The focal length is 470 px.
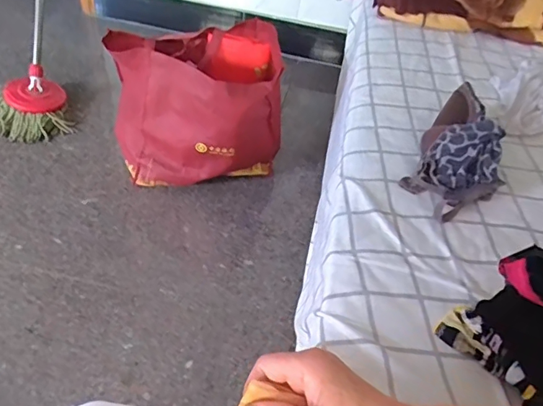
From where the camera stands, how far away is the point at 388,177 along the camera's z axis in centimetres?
71.4

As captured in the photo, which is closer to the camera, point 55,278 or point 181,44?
point 55,278

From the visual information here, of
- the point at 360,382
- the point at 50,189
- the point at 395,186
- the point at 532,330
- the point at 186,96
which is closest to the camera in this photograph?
the point at 360,382

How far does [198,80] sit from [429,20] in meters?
0.610

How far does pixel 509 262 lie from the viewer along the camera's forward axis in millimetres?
538

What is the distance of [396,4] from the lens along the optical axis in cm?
117.0

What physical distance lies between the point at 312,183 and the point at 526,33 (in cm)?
63.4

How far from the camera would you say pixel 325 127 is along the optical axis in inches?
56.46

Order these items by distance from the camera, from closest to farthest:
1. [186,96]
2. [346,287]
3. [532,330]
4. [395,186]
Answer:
1. [532,330]
2. [346,287]
3. [395,186]
4. [186,96]

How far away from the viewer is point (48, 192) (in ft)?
3.927

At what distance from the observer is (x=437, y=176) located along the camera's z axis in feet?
2.249

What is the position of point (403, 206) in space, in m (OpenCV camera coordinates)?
(0.187, 0.005, 0.667)

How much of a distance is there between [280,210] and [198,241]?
238 mm

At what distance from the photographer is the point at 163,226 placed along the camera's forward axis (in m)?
1.136

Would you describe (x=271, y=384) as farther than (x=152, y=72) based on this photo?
No

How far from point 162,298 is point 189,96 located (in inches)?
17.47

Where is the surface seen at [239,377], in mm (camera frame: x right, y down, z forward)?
(-59, 322, 870)

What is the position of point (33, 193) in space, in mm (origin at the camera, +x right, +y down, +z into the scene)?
(-600, -24, 1188)

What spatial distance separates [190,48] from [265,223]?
1.668 feet

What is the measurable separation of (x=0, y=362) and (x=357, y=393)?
30.80 inches

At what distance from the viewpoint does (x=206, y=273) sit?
1.043 m

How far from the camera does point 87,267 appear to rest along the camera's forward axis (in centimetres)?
102.7
